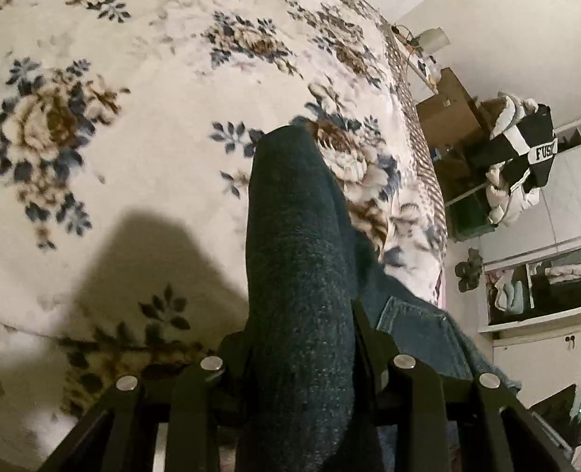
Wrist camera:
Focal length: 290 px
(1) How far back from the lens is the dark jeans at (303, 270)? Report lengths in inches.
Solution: around 4 in
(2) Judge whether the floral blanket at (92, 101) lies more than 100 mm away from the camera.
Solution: yep
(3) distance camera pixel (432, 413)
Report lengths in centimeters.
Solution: around 5 cm
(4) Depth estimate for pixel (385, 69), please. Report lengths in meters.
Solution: around 0.82 m
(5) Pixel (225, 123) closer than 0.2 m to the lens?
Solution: nope
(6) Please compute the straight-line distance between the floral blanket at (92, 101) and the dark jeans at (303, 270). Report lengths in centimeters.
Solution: around 34 cm
